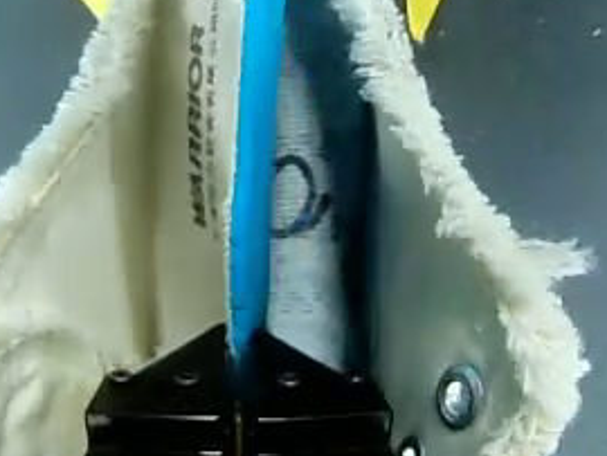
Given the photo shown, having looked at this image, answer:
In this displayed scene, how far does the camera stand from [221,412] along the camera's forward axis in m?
0.081

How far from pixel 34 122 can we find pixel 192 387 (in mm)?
143

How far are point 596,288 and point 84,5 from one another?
0.706ft

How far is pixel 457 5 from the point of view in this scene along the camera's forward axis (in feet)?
0.431

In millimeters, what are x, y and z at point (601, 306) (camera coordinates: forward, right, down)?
(138, 102, 30)

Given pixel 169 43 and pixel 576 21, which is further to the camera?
pixel 576 21

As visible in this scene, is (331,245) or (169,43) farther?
(331,245)

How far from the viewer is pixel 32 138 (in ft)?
0.564

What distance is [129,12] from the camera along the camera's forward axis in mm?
90

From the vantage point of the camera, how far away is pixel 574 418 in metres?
0.147

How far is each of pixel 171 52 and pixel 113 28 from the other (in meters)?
0.015

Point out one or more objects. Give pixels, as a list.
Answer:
- insole (246, 106)

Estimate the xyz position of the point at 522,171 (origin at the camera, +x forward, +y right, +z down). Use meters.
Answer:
(0.137, 0.069, -0.015)

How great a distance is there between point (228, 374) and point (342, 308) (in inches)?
2.36

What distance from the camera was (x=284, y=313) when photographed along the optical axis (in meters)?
0.149

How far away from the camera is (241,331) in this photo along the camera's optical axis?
0.104 meters

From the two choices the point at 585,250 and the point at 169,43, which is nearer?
the point at 169,43

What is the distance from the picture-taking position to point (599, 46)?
0.124 metres
